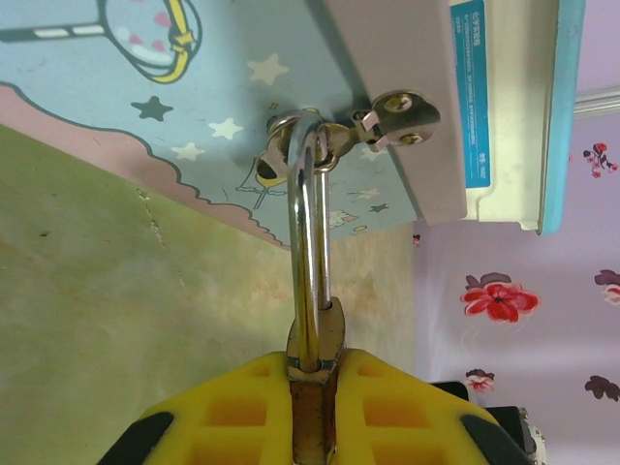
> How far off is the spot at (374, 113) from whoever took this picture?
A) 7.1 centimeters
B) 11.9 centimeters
A
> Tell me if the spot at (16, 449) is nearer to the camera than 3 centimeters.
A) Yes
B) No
B
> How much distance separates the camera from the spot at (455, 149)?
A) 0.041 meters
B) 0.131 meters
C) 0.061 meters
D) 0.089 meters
D
